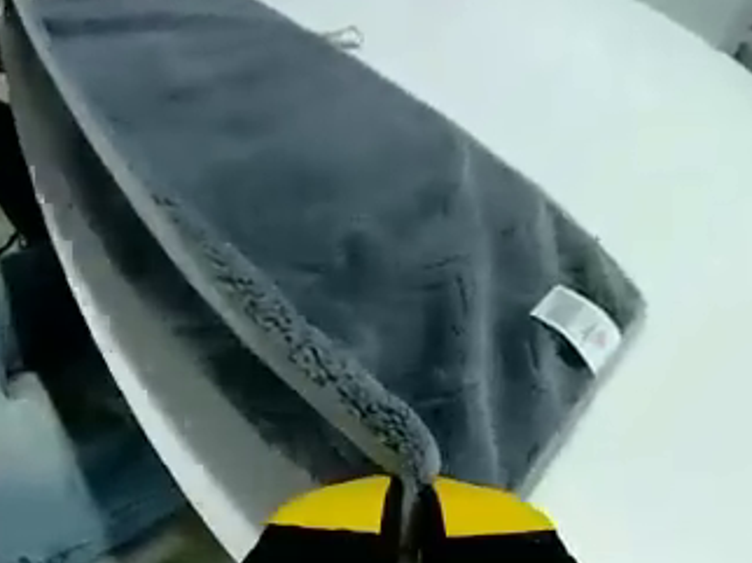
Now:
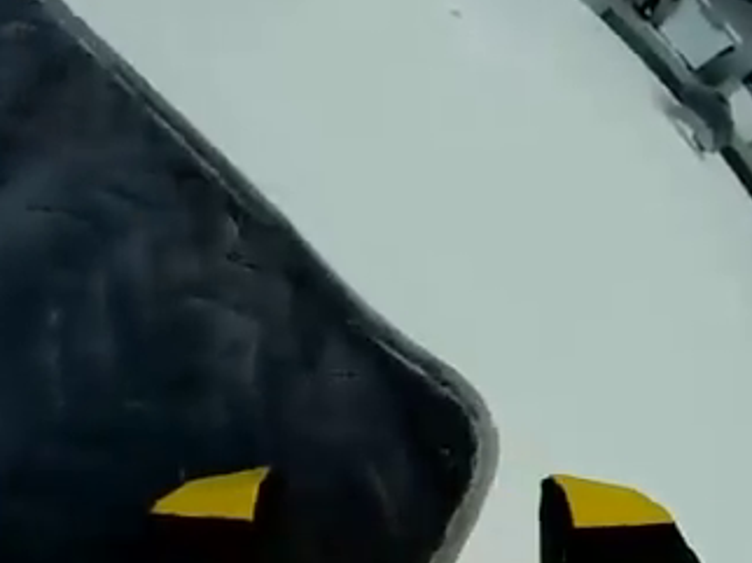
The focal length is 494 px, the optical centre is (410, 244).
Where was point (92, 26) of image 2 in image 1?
[425, 102]
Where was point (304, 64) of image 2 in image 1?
[544, 118]
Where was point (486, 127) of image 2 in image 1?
[653, 146]
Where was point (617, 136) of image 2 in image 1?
[747, 146]
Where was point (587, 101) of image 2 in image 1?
[721, 124]
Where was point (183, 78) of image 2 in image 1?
[487, 127]
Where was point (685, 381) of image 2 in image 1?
out of view
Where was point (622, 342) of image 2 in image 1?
out of view
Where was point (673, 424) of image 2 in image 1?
out of view
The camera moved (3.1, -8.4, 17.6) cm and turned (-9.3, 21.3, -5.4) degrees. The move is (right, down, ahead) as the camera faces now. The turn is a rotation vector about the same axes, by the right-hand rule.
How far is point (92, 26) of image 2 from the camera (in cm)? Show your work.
In image 1: (425, 102)
Lens distortion: too large to triangulate
Estimated depth: about 17.4 cm
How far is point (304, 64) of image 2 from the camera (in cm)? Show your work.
In image 1: (544, 118)
Lens distortion: too large to triangulate
Estimated depth: about 24.1 cm
